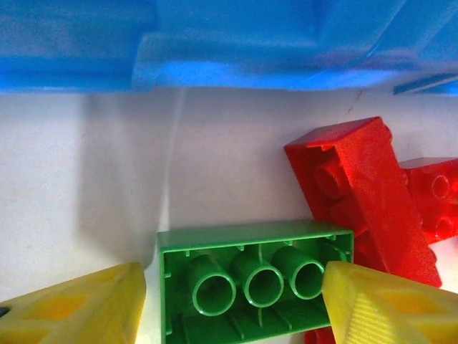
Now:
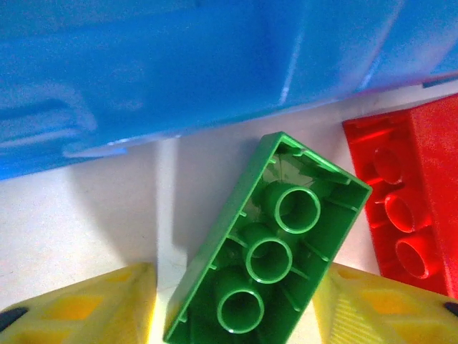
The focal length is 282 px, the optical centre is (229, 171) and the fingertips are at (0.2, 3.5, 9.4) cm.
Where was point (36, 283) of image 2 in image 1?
[10, 223]
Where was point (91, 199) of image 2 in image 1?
[86, 144]
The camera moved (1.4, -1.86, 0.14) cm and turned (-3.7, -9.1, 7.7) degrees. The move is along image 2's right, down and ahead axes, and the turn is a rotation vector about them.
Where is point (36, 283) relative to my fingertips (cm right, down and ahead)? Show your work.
Same point in image 1: (10, 223)
Lens distortion: small
Without the rotation = (10, 223) rotated by (3.7, 9.1, -7.7) degrees = (83, 223)
Parallax in y = 223 − 283 = -60 px
Pixels from centre = 223 − 171 = 52 px
Depth = (focal length × move down − pixels from centre × move ahead) / parallax = (282 × (-1.86) − 52 × 0.14) / (-60) = (-524.52 − 7.28) / (-60) = -531.8 / (-60) = 8.9 cm
Right of the camera = (x − centre x) × depth / focal length = (36 − 229) × 8.9 / 282 = -6.1 cm
Down from the camera = (y − centre y) × depth / focal length = (283 − 171) × 8.9 / 282 = 3.5 cm
From the fingertips = (right, down, depth) − fingertips = (-6.1, 3.5, 8.9) − (0.2, 3.5, 9.4) = (-6.3, 0.0, -0.5) cm
If I closed now, would that point be between the fingertips? no
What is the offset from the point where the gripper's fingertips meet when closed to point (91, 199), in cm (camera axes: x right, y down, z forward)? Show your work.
Same point in image 1: (86, 144)
Lens distortion: small
Without the rotation = (86, 144) rotated by (3.7, 9.1, -7.7) degrees = (134, 143)
Parallax in y = 143 − 199 = -56 px
Pixels from centre = 143 − 171 = -28 px
Depth = (focal length × move down − pixels from centre × move ahead) / parallax = (282 × (-1.86) − (-28) × 0.14) / (-56) = (-524.52 − (-3.92)) / (-56) = -520.6 / (-56) = 9.3 cm
Right of the camera = (x − centre x) × depth / focal length = (91 − 229) × 9.3 / 282 = -4.6 cm
Down from the camera = (y − centre y) × depth / focal length = (199 − 171) × 9.3 / 282 = 0.9 cm
From the fingertips = (right, down, depth) − fingertips = (-4.6, 0.9, 9.3) − (0.2, 3.5, 9.4) = (-4.8, -2.6, -0.1) cm
If I closed now, would that point be between the fingertips? no
